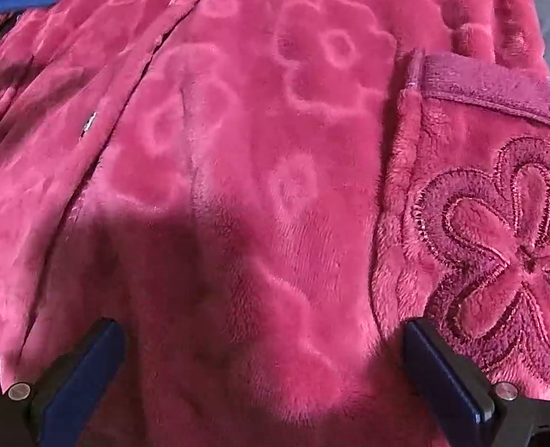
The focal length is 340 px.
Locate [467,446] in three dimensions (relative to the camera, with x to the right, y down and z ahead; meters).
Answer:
(0.051, 0.057, 0.062)

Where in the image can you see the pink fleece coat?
[255, 144]

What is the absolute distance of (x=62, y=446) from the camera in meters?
0.058

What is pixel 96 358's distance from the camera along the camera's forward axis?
86 millimetres

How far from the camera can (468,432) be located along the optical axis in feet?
0.207

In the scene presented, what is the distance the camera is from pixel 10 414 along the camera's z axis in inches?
2.00

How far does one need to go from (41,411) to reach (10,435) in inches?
0.46

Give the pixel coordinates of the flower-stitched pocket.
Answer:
[494,232]

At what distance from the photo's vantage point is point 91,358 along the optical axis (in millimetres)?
83

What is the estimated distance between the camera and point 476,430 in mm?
60

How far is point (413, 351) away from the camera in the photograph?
97 mm

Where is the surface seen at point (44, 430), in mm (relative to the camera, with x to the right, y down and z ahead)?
(-52, 48, 53)

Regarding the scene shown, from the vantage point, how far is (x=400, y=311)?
0.104 meters
